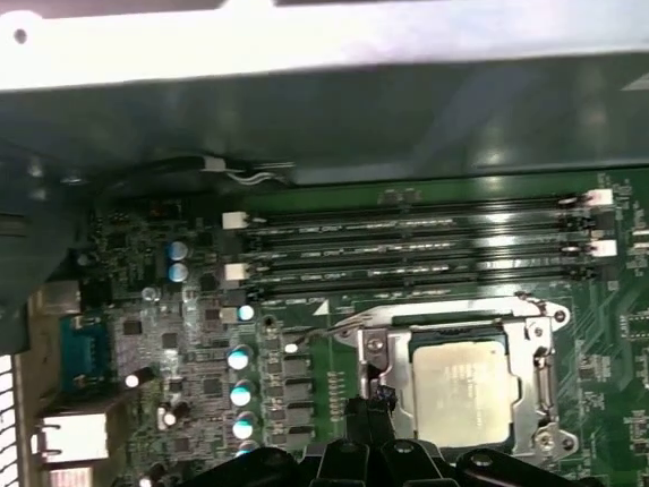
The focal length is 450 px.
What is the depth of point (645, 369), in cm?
19.8
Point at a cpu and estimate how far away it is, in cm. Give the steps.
Location: (460, 389)
Endpoints: (414, 396), (518, 391)
Span in pixels = sqrt((518 - 414)^2 + (396 - 391)^2) = 104 px
Physical span: about 4.5 cm
Depth = focal length * physical span / span in pixels = 450 * 4.5 / 104 = 19.5 cm
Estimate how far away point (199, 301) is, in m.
0.195
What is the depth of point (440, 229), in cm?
19.6
